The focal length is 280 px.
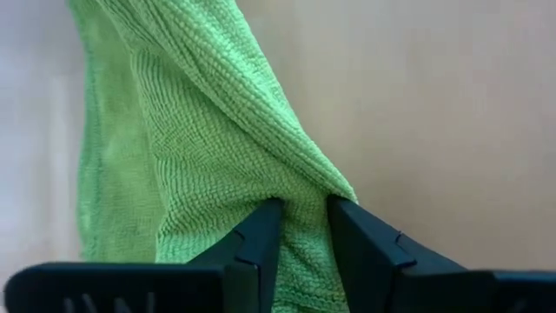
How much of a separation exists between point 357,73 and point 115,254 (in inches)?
4.91

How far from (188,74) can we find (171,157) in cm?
3.1

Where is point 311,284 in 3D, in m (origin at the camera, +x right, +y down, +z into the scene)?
(0.011, 0.044, 0.099)

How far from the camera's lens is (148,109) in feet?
0.35

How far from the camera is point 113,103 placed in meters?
0.12

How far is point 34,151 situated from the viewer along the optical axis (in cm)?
13.5

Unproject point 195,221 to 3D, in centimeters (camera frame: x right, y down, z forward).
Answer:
(-3.1, 2.3, 10.2)

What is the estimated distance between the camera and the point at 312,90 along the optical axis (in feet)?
0.35

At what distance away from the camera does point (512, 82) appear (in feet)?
0.30

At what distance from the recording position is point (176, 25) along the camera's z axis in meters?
0.10

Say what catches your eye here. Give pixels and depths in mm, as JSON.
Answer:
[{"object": "green towel", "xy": [303, 209], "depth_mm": 100}]

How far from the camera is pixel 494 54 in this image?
0.09 meters

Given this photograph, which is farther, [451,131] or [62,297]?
[451,131]

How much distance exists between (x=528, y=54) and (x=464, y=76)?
1.9 cm

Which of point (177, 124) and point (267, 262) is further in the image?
point (177, 124)

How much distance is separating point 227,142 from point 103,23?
84 mm

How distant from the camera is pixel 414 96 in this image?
99 millimetres

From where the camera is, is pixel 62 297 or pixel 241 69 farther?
pixel 241 69
